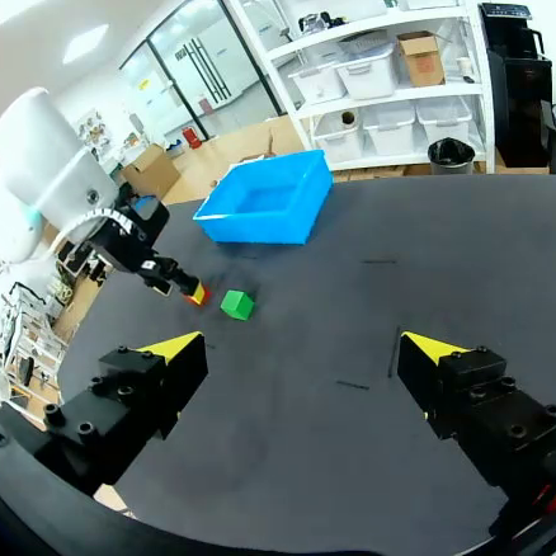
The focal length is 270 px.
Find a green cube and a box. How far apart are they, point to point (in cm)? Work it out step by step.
Green cube: at (236, 306), depth: about 34.4 cm
Box: at (255, 224), depth: about 41.5 cm
Offset in the image plane: about 11.6 cm
Depth offset = 41.5 - 34.4 = 7.1 cm
Distance = sqrt(offset in the image plane^2 + depth offset^2) = sqrt(11.6^2 + 7.1^2) = 13.6 cm
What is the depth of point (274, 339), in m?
0.320
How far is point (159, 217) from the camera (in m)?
0.324
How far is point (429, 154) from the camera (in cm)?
121.4
